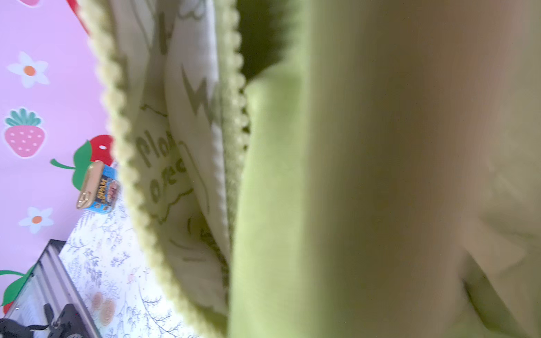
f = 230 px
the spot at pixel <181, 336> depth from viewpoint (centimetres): 30.6
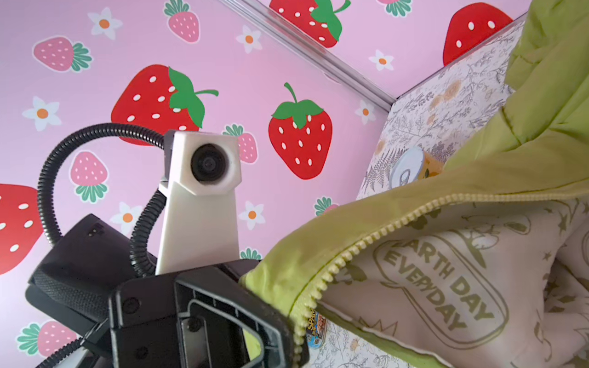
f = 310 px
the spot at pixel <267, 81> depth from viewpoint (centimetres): 78.5
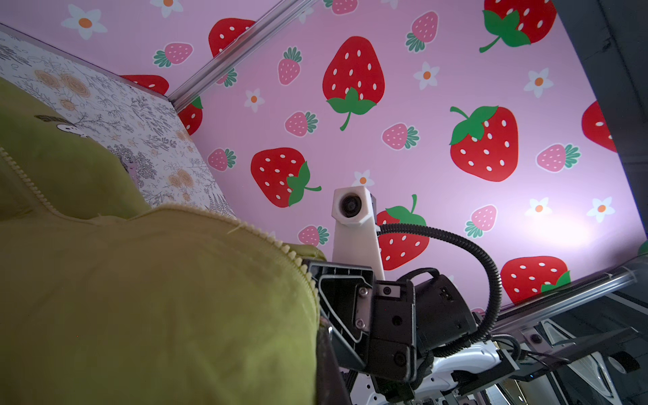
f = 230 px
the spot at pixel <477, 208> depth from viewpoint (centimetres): 63.2
